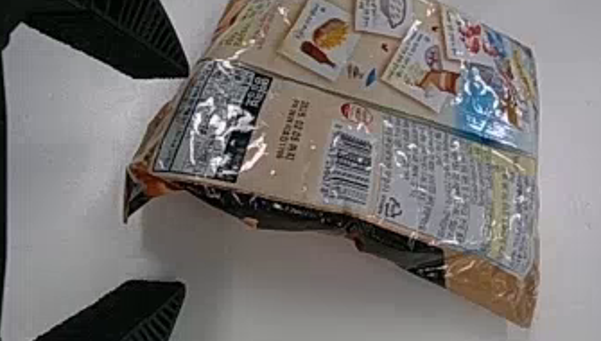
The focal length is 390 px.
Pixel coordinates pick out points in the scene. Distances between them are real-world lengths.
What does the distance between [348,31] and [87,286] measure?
0.161 metres

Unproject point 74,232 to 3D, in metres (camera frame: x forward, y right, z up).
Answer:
(0.180, -0.100, -0.028)

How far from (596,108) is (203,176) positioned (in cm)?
26.9

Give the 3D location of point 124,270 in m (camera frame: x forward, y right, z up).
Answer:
(0.175, -0.077, -0.044)

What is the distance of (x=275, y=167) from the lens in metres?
0.148

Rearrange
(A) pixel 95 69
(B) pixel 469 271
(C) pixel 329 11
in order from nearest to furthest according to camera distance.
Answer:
(B) pixel 469 271, (C) pixel 329 11, (A) pixel 95 69

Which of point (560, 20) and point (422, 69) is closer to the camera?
point (422, 69)

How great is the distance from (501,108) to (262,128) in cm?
12.1

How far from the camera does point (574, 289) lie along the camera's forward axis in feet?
0.636

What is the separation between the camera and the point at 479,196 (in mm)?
166

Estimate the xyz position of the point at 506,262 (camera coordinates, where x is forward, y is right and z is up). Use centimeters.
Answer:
(15.9, 8.9, -4.0)

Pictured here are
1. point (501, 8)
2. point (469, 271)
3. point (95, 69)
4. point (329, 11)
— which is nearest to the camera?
point (469, 271)

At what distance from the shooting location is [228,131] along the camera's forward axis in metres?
0.154

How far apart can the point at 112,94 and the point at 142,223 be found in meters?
0.075

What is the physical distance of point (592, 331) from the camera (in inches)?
7.27

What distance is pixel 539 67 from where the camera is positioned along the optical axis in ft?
0.872

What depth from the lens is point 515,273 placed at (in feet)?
0.526

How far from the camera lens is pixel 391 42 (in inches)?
7.29

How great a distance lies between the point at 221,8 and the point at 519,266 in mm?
223

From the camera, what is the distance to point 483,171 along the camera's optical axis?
17.3cm

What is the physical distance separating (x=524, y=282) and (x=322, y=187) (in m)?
0.102

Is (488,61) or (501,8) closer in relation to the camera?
(488,61)
